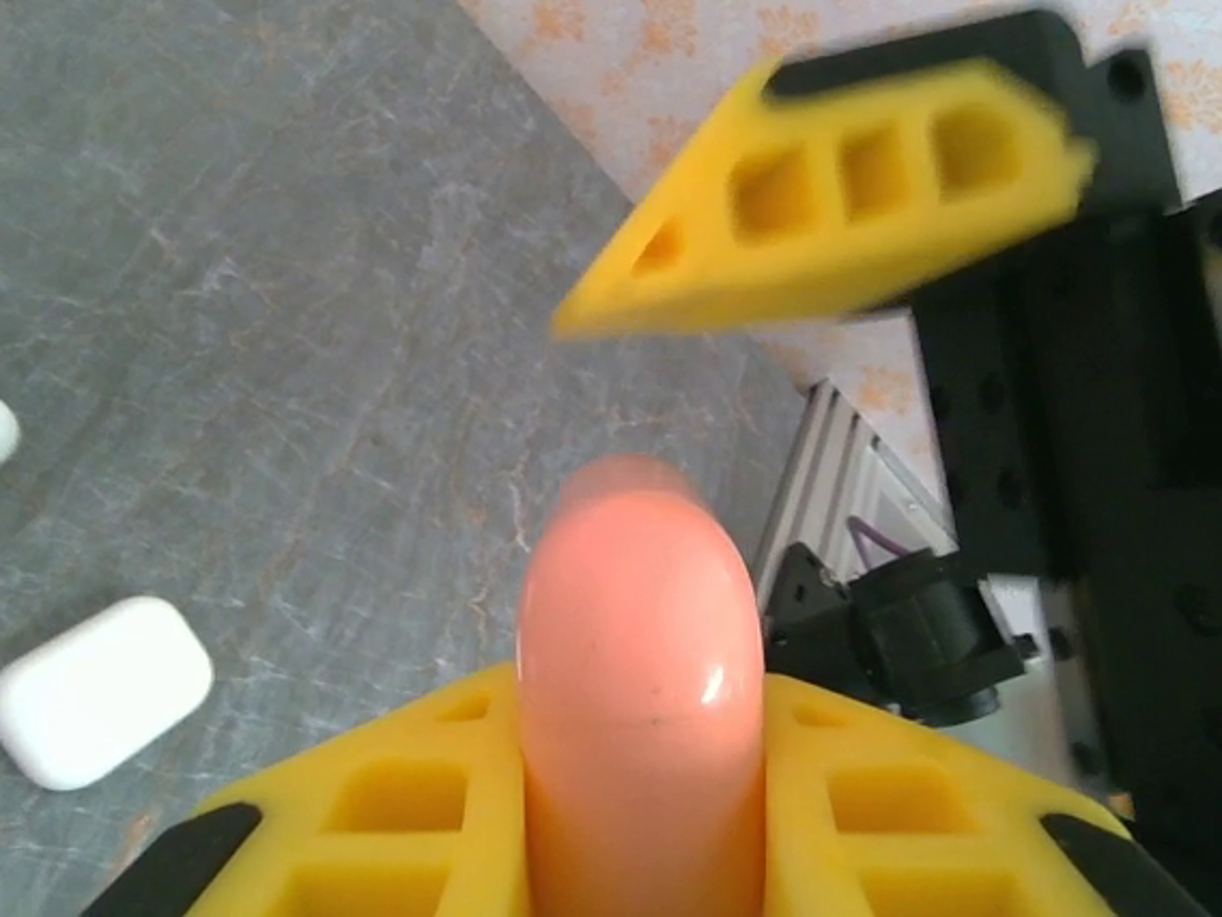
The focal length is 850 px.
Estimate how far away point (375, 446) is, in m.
0.40
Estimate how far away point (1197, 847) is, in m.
0.12
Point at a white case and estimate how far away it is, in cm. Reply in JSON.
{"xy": [100, 685], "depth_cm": 26.4}
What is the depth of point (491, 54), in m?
0.64
